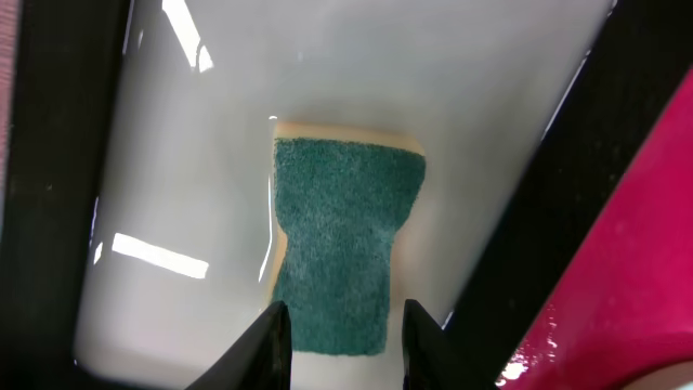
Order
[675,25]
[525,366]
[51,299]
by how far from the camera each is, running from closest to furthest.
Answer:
1. [675,25]
2. [51,299]
3. [525,366]

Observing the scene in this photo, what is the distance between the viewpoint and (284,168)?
0.416 ft

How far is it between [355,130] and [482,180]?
0.200 ft

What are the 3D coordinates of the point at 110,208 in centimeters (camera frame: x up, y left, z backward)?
(-0.5, 10.1, -14.8)

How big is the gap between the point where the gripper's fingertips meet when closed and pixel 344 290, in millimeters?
44

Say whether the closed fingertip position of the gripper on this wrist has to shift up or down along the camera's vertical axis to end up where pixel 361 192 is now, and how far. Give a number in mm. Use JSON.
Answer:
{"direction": "up", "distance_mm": 35}

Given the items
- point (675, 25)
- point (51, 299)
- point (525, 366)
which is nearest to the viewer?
point (675, 25)

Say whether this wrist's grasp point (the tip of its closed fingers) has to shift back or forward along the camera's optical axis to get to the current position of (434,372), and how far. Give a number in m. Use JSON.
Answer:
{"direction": "back", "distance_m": 0.034}

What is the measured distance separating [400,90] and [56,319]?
17.3cm

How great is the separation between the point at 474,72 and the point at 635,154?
6.3cm

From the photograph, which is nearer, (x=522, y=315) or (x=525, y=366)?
(x=522, y=315)

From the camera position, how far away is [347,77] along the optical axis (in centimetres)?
14.0

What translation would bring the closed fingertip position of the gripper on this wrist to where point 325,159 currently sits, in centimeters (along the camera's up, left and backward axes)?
(4.7, 0.7, -3.0)

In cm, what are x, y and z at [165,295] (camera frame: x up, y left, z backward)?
(-4.6, 8.5, -16.3)

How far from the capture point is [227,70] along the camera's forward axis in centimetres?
13.6

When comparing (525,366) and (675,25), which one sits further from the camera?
(525,366)

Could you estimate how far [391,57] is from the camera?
0.454 ft

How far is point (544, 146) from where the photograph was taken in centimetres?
15.0

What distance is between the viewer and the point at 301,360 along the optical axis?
0.594ft

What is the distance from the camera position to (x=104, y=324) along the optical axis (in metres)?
0.165

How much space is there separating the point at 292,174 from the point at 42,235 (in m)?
0.091

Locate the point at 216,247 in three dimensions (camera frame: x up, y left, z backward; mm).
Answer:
(-23, 59, -158)

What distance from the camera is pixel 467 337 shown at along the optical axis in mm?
163

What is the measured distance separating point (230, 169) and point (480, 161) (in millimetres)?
108

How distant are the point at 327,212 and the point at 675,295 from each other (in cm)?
19.7

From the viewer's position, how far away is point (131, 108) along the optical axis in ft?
0.449
